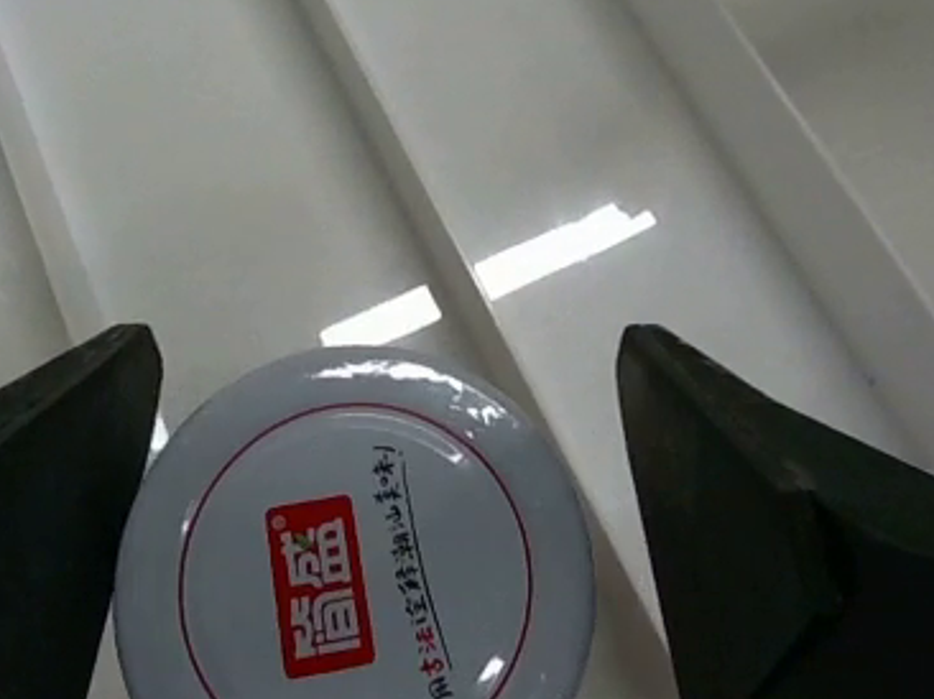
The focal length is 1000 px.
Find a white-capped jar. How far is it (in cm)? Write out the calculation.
Position in the image: (353, 593)
Edges: (118, 591), (593, 591)
Size in pixels = 593 - 118 = 475 px
Actual size ≈ 5.2 cm
Depth = focal length × actual size / size in pixels = 1000 × 5.2 / 475 = 10.9 cm
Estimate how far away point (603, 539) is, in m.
0.21
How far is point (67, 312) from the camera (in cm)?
23.0
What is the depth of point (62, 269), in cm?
23.5
